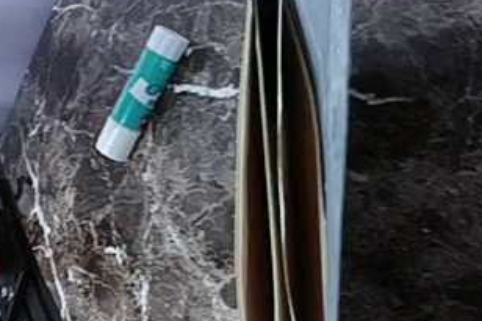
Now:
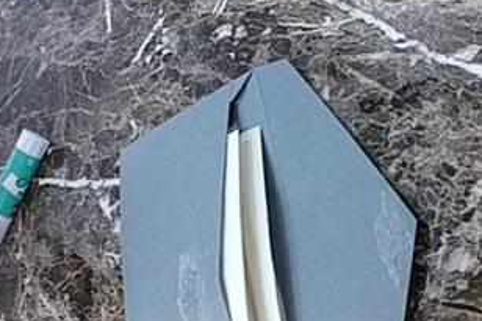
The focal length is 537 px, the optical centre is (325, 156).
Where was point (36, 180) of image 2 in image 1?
[171, 87]
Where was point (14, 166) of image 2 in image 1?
[145, 70]
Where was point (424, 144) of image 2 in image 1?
out of view
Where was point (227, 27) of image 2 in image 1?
out of view
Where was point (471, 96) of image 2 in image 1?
out of view
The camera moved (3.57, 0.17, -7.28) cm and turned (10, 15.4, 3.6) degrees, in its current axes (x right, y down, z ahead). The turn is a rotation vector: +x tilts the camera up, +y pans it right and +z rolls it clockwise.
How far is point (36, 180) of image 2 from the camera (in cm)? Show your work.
In image 1: (171, 87)
Lens distortion: too large to triangulate
Depth: about 36.3 cm
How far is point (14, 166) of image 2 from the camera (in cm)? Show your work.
In image 1: (145, 70)
Lens distortion: too large to triangulate
Depth: about 34.9 cm
